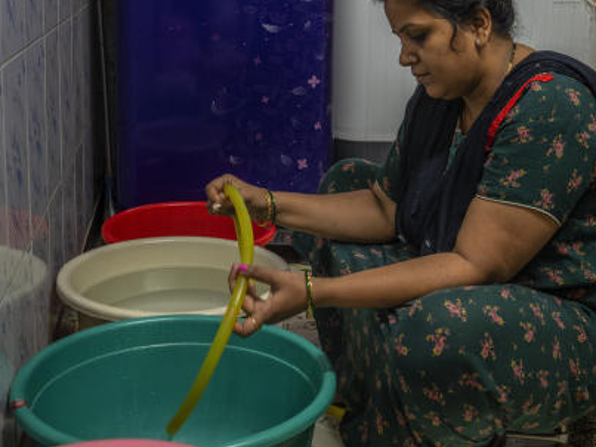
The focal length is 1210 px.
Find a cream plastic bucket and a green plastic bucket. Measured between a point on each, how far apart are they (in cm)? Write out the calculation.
Cream plastic bucket: pixel (153, 277), depth ≈ 240.0 cm
Green plastic bucket: pixel (163, 375), depth ≈ 200.4 cm
Offset across the image ≈ 14.4 cm
Depth offset = 240.0 − 200.4 = 39.6 cm
Straight-line distance = √(offset across the image² + depth offset²) = √(14.4² + 39.6²) = 42.1 cm
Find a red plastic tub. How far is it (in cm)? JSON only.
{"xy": [176, 224], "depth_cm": 267.6}
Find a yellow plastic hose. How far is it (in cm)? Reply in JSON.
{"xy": [227, 320], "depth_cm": 165.7}
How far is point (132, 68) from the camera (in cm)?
317.2
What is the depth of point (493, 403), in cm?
195.2
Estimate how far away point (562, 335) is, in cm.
202.9
